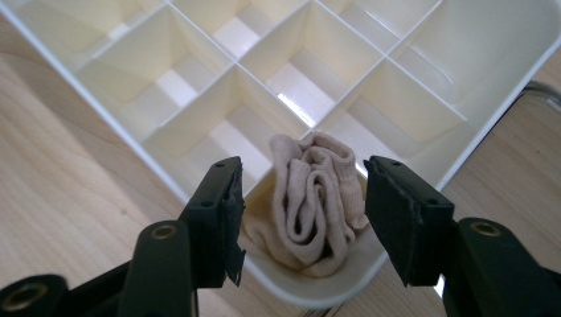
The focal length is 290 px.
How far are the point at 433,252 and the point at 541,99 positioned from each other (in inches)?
8.74

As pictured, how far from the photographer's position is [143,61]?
18.5 centimetres

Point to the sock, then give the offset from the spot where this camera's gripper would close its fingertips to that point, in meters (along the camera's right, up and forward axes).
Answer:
[311,198], offset (0.005, -0.011, 0.012)

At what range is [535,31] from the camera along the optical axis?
0.15 metres

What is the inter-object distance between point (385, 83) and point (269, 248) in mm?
125

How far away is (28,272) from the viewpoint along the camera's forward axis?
174 millimetres

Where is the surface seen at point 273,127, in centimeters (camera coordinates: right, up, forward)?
(-0.5, 2.1, 19.7)

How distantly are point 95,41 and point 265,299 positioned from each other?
0.22m

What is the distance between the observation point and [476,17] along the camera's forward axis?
174 millimetres

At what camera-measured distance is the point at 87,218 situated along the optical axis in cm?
18.3

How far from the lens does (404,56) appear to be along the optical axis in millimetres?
216

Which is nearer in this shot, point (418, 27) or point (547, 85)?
point (418, 27)

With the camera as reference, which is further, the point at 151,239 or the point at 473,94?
the point at 473,94

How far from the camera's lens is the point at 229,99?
7.29 inches

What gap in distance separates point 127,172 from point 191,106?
7.4 cm

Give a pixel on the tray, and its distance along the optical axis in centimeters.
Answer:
(134, 140), 11.8 centimeters

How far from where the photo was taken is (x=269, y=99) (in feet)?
0.54

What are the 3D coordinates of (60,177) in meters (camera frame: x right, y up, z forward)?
(-0.146, -0.013, 0.189)

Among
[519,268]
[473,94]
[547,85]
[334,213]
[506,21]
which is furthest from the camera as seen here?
[547,85]
